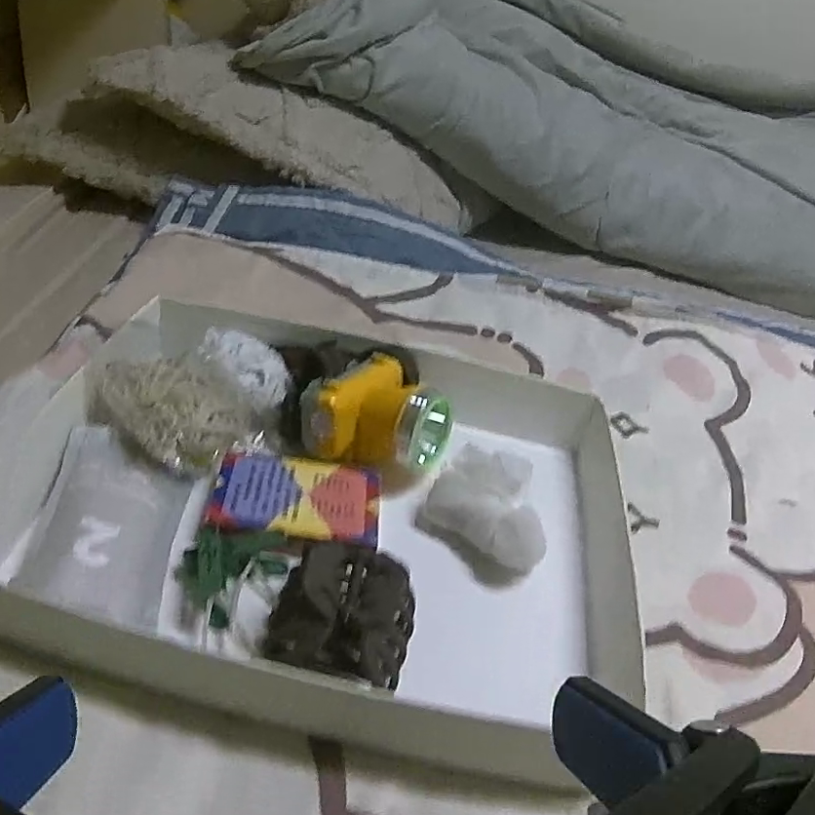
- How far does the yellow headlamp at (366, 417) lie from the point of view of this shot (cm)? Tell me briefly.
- Estimated at 41.8 cm.
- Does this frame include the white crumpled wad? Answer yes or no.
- Yes.
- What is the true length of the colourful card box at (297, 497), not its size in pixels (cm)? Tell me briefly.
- Probably 8.8 cm.
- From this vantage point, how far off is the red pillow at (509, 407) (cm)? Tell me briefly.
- I can't answer that: there isn't a red pillow in the photo.
